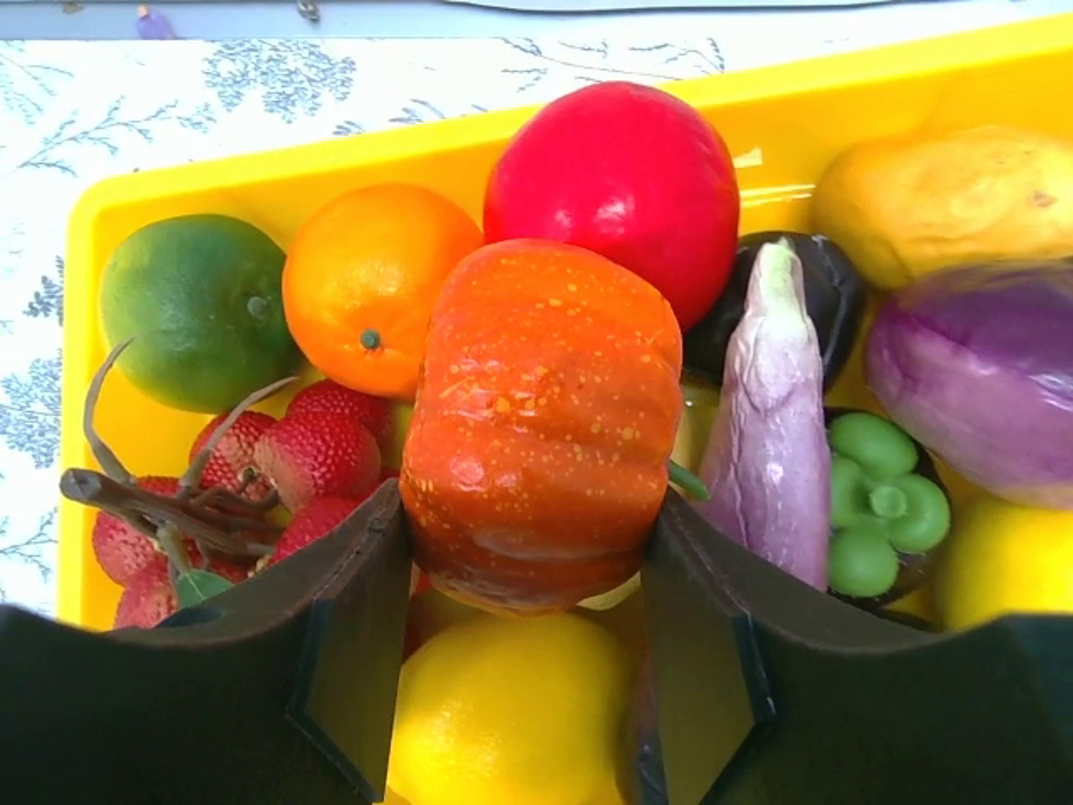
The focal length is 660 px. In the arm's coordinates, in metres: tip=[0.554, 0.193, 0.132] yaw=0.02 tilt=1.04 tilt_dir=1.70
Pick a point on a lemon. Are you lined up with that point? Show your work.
Lemon: at (512, 703)
Where the gripper would land, going straight down: (530, 494)
Error right in the picture ≈ -0.015 m
Error up in the picture ≈ -0.060 m
Picture right, in the arm's axes = (cos(yaw), sin(yaw)) = (cos(0.02), sin(0.02)) = (1.000, 0.020)
Picture up, in the arm's axes = (-sin(yaw), cos(yaw)) = (-0.020, 1.000)
Move = error right × picture right + error up × picture up = -0.015 × (1.000, 0.020) + (-0.060) × (-0.020, 1.000) = (-0.014, -0.060) m
Goal = tip + move = (0.554, 0.193) + (-0.014, -0.060) = (0.540, 0.133) m
Length of the move = √((-0.014)² + (-0.060)²) = 0.062 m
Lined up (within 0.02 m)? 0.062 ≥ 0.02, so no
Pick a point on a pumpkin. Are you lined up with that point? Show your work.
Pumpkin: at (539, 448)
Where the gripper would land, going straight down: (530, 494)
Error right in the picture ≈ 0.008 m
Error up in the picture ≈ 0.007 m
Picture right, in the arm's axes = (cos(yaw), sin(yaw)) = (cos(0.02), sin(0.02)) = (1.000, 0.020)
Picture up, in the arm's axes = (-sin(yaw), cos(yaw)) = (-0.020, 1.000)
Move = error right × picture right + error up × picture up = 0.008 × (1.000, 0.020) + 0.007 × (-0.020, 1.000) = (0.008, 0.007) m
Goal = tip + move = (0.554, 0.193) + (0.008, 0.007) = (0.562, 0.200) m
Length of the move = √(0.008² + 0.007²) = 0.011 m
Lined up (within 0.02 m)? 0.011 < 0.02, so yes
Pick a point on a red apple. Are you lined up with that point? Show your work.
Red apple: at (616, 171)
Where the gripper would land, going straight down: (530, 494)
Error right in the picture ≈ 0.020 m
Error up in the picture ≈ 0.081 m
Picture right, in the arm's axes = (cos(yaw), sin(yaw)) = (cos(0.02), sin(0.02)) = (1.000, 0.020)
Picture up, in the arm's axes = (-sin(yaw), cos(yaw)) = (-0.020, 1.000)
Move = error right × picture right + error up × picture up = 0.020 × (1.000, 0.020) + 0.081 × (-0.020, 1.000) = (0.018, 0.081) m
Goal = tip + move = (0.554, 0.193) + (0.018, 0.081) = (0.572, 0.274) m
Length of the move = √(0.018² + 0.081²) = 0.083 m
Lined up (within 0.02 m)? 0.083 ≥ 0.02, so no
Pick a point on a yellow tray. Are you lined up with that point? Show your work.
Yellow tray: at (788, 116)
Where the gripper would land, going straight down: (530, 494)
Error right in the picture ≈ 0.072 m
Error up in the picture ≈ 0.123 m
Picture right, in the arm's axes = (cos(yaw), sin(yaw)) = (cos(0.02), sin(0.02)) = (1.000, 0.020)
Picture up, in the arm's axes = (-sin(yaw), cos(yaw)) = (-0.020, 1.000)
Move = error right × picture right + error up × picture up = 0.072 × (1.000, 0.020) + 0.123 × (-0.020, 1.000) = (0.070, 0.124) m
Goal = tip + move = (0.554, 0.193) + (0.070, 0.124) = (0.624, 0.317) m
Length of the move = √(0.070² + 0.124²) = 0.142 m
Lined up (within 0.02 m)? 0.142 ≥ 0.02, so no
